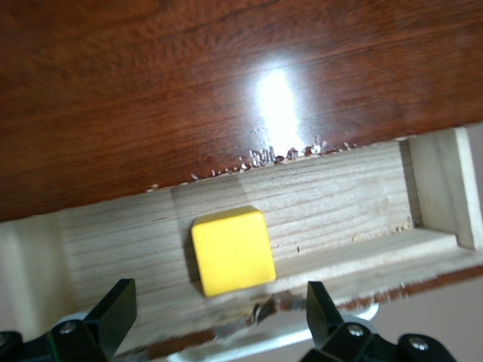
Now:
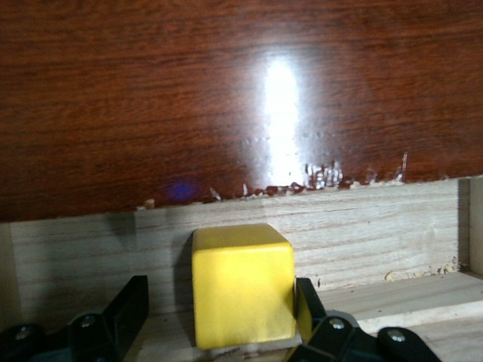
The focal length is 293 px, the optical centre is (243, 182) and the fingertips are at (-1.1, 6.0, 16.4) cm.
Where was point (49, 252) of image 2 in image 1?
[89, 245]
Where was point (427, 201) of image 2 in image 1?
[378, 174]
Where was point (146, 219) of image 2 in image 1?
[158, 213]
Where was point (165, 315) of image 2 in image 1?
[180, 284]
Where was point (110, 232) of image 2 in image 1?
[133, 226]
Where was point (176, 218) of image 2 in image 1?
[180, 209]
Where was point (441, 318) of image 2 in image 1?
[391, 260]
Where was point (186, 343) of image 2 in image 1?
[197, 297]
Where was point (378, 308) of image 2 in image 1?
[342, 258]
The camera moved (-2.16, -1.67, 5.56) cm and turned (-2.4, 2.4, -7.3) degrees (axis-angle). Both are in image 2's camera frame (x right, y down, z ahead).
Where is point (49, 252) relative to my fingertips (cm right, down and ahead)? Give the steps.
Match in image 1: (89, 245)
Lens distortion: small
Without the rotation = (89, 245) rotated by (2.4, -2.4, 7.3) degrees = (68, 213)
Disparity in y = 213 - 252 = -39 px
Pixels from centre = 213 - 182 = 31 px
Depth = (focal length * move down - pixels from centre * move ahead) / disparity = (293 * (-1.67) - 31 * 5.56) / (-39) = (-489.31 - 172.36) / (-39) = -661.67 / (-39) = 17.0 cm
Right of the camera = (x - centre x) * depth / focal length = (49 - 243) * 17.0 / 293 = -11.3 cm
Down from the camera = (y - centre y) * depth / focal length = (252 - 182) * 17.0 / 293 = 4.1 cm
Offset = (right, down, depth) - fingertips = (-11.3, 4.1, 17.0) - (-1.1, 6.0, 16.4) = (-10.2, -1.9, 0.6) cm
Would closing now pinch that exact spot? no
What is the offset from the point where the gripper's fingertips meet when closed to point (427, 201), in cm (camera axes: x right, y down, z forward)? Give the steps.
Match in image 1: (378, 174)
Lens distortion: small
Without the rotation = (378, 174) rotated by (2.4, -2.4, 7.3) degrees = (364, 178)
Disparity in x = 364 - 427 = -63 px
Pixels from centre = 364 - 243 = 121 px
Depth = (focal length * move right - pixels from centre * move ahead) / disparity = (293 * (-2.16) - 121 * 5.56) / (-63) = (-632.88 - 672.76) / (-63) = -1305.64 / (-63) = 20.7 cm
Right of the camera = (x - centre x) * depth / focal length = (427 - 243) * 20.7 / 293 = 13.0 cm
Down from the camera = (y - centre y) * depth / focal length = (201 - 182) * 20.7 / 293 = 1.3 cm
Offset = (right, down, depth) - fingertips = (13.0, 1.3, 20.7) - (-1.1, 6.0, 16.4) = (14.1, -4.7, 4.3) cm
Would closing now pinch that exact spot? no
